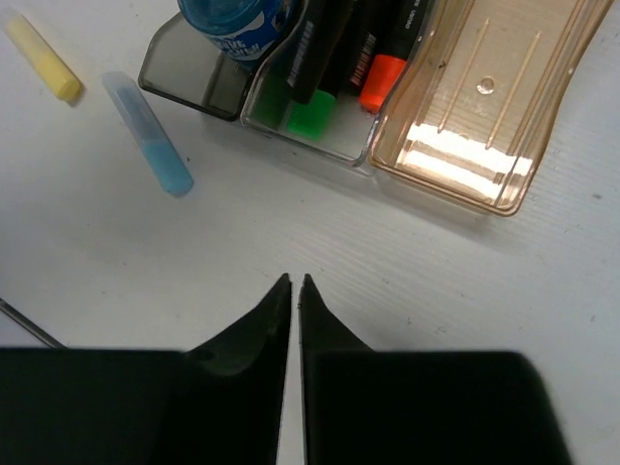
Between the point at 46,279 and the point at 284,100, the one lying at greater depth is the point at 46,279.
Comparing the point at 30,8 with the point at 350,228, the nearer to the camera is the point at 350,228.
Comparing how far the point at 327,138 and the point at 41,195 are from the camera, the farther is the point at 41,195.
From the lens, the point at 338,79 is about 0.263 metres away.
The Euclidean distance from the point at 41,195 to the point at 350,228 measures 0.298 metres.
